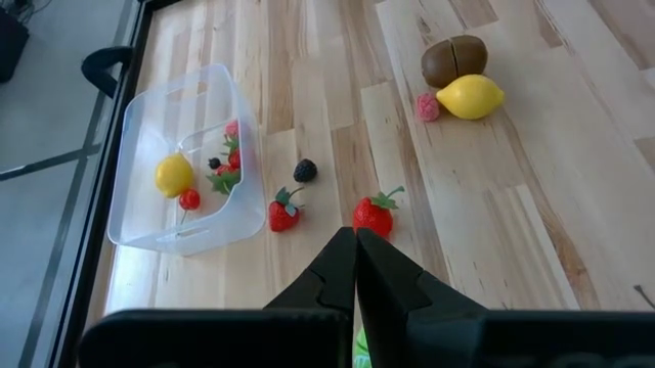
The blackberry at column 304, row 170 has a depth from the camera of 35.0 cm.
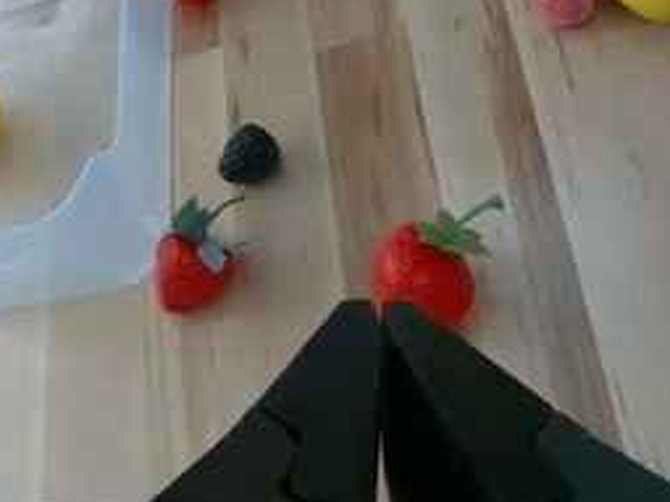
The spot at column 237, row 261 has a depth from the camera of 34.8 cm.
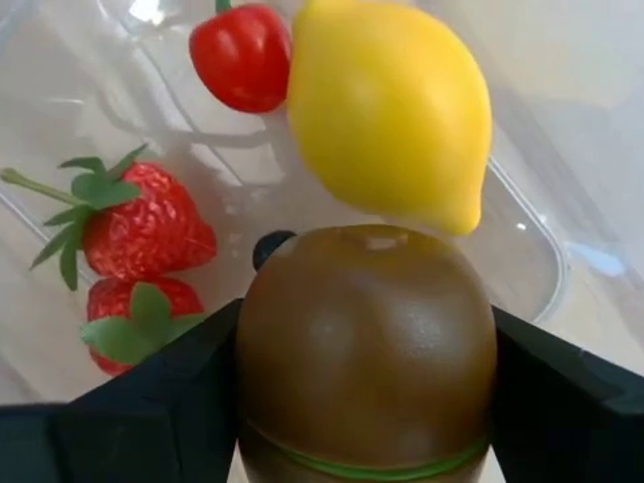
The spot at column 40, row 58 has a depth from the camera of 12.6 cm.
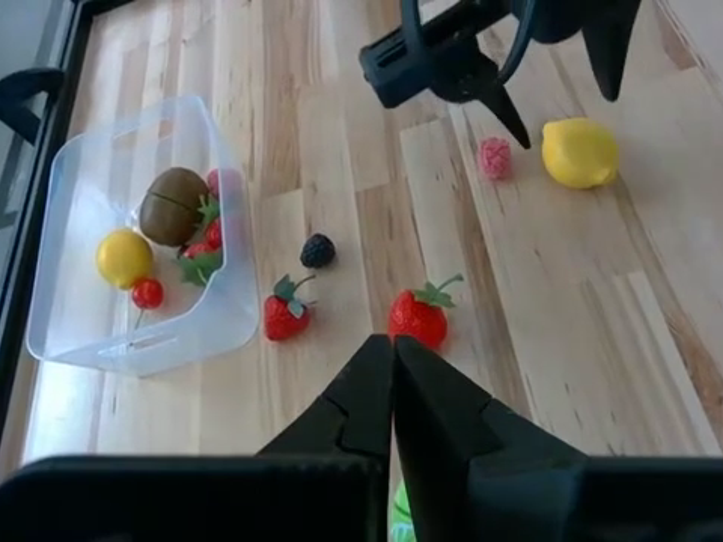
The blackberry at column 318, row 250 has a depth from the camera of 34.9 cm.
